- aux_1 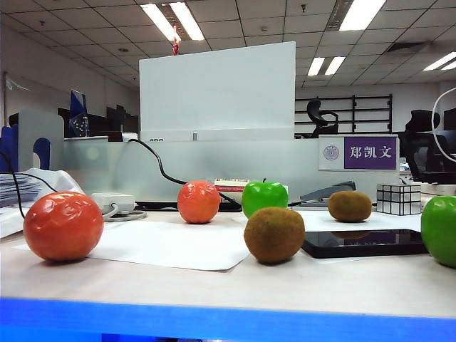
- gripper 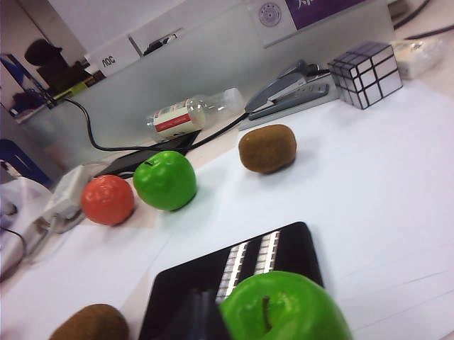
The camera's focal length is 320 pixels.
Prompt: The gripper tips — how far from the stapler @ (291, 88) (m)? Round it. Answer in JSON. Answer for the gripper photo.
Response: {"estimate_m": 0.44}

